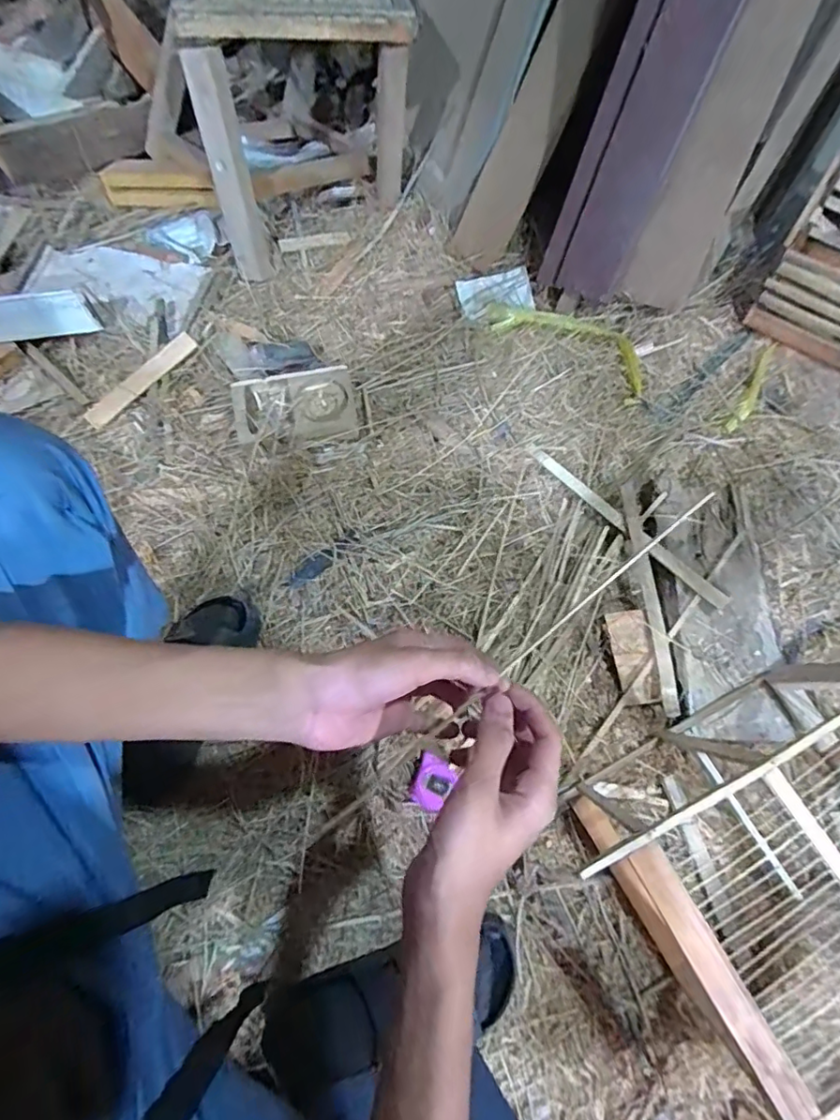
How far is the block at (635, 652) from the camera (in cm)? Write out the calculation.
Opposite edges: (623, 611), (642, 705)
Real span ≈ 12.6 cm
Span in the image = √((642 - 623)² + (705 - 611)²) = 96 px
Focal length ≈ 550 px
Depth = focal length × real span / span in the image = 550 × 12.6 / 96 = 72.2 cm
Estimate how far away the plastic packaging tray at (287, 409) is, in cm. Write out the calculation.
Opposite edges: (234, 418), (356, 399)
Real span ≈ 20.3 cm
Span in the image = √((356 - 234)² + (418 - 399)²) = 123 px
Depth = focal length × real span / span in the image = 550 × 20.3 / 123 = 90.8 cm
